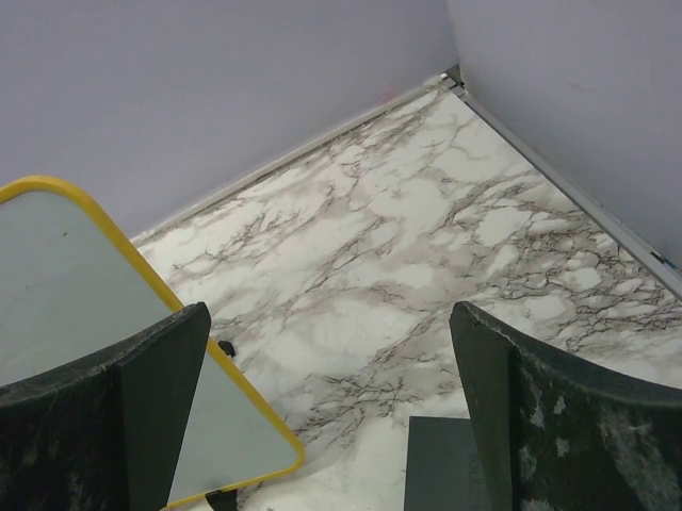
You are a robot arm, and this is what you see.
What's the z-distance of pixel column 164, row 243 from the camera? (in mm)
The camera is 629 millimeters from pixel column 164, row 243.
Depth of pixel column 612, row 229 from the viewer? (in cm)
Around 39.1 centimeters.
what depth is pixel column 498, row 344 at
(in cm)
Its depth is about 10.2 centimeters.
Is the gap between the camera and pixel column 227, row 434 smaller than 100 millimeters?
No
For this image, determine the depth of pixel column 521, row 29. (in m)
Maybe 0.437 meters.
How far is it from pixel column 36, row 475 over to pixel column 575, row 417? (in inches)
3.5 inches or so.
